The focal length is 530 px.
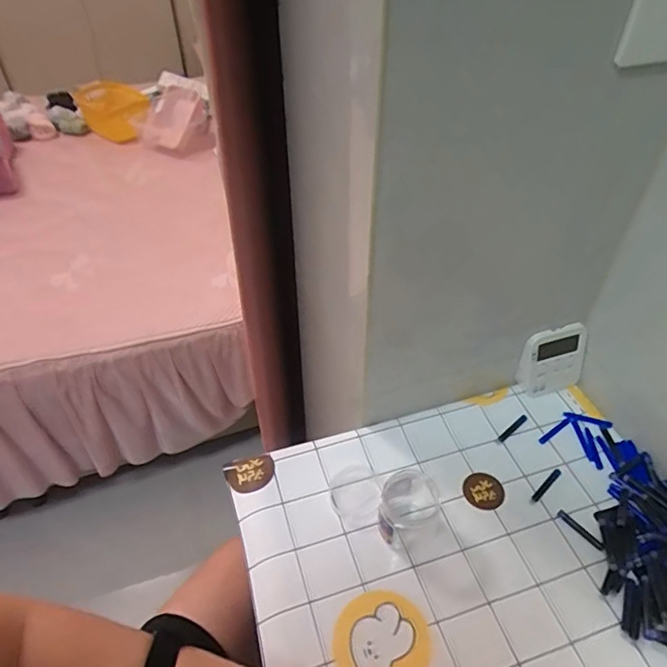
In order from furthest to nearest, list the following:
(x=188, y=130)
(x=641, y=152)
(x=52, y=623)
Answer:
1. (x=188, y=130)
2. (x=641, y=152)
3. (x=52, y=623)

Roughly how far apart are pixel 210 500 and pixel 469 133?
118.4cm

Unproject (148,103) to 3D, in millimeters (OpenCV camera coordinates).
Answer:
(-550, -681, 1562)

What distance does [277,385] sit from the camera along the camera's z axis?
1119mm

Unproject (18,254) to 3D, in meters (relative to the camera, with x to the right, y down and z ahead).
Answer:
(-0.671, -0.169, 1.122)

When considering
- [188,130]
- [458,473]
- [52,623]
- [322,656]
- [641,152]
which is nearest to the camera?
[52,623]

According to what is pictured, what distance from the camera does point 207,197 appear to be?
142.7 centimetres

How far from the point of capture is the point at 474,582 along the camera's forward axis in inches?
18.18

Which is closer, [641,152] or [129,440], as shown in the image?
[641,152]

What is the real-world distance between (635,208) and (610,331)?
0.140 m

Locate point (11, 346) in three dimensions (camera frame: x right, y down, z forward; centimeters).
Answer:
(-64.8, 2.7, 105.9)

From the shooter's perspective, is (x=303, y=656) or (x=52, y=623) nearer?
(x=52, y=623)

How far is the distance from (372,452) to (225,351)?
559mm

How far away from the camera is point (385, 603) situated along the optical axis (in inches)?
17.75

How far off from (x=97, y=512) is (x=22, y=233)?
0.690 metres

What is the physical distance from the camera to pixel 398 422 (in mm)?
581

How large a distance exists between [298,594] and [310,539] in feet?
0.159

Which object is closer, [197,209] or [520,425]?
[520,425]

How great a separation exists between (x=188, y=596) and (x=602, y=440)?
51.6cm

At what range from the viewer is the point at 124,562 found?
129.3 centimetres

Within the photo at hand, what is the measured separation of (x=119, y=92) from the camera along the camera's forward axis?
1.589 m

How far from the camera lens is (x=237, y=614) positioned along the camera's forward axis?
66.6 cm

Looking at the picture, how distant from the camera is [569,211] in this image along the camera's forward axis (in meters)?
0.501
